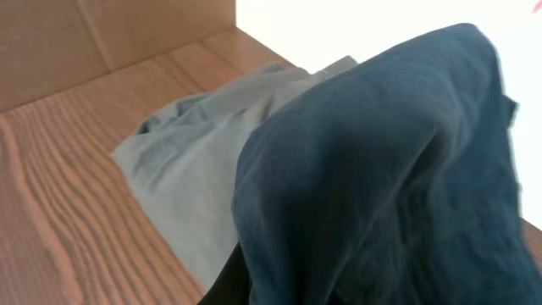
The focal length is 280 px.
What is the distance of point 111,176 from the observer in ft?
0.894

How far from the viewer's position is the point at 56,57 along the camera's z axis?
0.320 m

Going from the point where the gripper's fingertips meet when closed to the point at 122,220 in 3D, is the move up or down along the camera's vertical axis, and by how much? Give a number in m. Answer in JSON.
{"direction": "down", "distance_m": 0.027}

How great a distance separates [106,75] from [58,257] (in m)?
0.243

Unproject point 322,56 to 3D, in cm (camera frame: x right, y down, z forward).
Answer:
(6.6, -12.9, 36.4)

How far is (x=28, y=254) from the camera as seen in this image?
0.724 feet

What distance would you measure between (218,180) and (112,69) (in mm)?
258

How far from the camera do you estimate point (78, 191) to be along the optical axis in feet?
0.850

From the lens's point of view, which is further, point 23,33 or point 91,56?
point 91,56

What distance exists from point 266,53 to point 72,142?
0.933 feet

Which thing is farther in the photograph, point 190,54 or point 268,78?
point 190,54

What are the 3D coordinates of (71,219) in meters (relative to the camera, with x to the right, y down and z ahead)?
(-0.179, 0.058, 0.242)

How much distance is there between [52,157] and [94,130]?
48mm

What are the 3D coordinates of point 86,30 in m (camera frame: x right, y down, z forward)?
(-0.223, -0.147, 0.325)

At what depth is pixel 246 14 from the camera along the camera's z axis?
0.434 metres

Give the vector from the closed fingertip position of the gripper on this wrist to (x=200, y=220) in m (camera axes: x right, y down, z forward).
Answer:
(-0.057, 0.020, 0.123)

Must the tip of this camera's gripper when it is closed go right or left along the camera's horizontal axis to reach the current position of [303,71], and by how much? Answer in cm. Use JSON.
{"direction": "right", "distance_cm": 4.2}

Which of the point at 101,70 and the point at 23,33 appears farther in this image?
the point at 101,70

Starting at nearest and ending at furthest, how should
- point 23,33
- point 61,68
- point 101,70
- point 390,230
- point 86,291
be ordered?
point 390,230 < point 86,291 < point 23,33 < point 61,68 < point 101,70

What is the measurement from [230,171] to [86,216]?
0.449 feet

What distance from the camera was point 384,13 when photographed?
0.278 m

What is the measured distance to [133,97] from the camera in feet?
1.129

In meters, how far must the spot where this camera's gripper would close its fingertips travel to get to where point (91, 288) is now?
0.194

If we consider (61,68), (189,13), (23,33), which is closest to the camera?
(23,33)

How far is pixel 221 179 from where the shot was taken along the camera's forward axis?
0.780 feet

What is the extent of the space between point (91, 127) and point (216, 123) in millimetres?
150

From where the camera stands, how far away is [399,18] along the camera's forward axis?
269 mm
